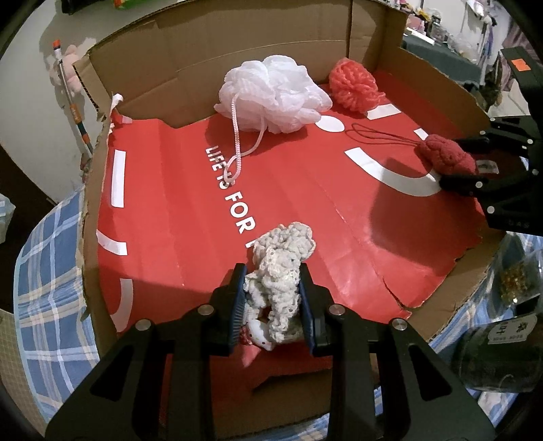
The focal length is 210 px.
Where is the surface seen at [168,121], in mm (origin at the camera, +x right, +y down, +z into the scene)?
(-110, -103, 192)

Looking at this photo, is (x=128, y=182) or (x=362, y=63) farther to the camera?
(x=362, y=63)

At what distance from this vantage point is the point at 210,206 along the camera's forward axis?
0.505ft

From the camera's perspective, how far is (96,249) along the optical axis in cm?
7.8

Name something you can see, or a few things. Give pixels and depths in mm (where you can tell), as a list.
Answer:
- red sheet (170, 204): 140 mm
- open cardboard box (143, 85): 144 mm
- coral mesh pouf (355, 85)
- blue plaid cloth (51, 271)
- white mesh bath pouf (272, 93)

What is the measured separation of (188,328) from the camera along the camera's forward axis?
2.42 inches

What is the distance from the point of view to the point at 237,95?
0.435 ft

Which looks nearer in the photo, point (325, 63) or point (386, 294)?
point (386, 294)

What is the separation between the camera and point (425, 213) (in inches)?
5.44

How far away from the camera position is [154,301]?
0.098 m

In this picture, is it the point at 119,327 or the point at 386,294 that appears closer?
the point at 119,327

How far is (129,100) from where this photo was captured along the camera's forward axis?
0.148m

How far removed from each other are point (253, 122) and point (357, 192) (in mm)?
98

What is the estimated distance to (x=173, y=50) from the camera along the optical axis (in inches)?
5.15

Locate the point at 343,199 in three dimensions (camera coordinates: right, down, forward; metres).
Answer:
(0.055, -0.013, 0.149)

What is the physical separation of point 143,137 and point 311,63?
20.4cm

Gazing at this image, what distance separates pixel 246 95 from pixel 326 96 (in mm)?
71

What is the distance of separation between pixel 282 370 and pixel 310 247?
72mm
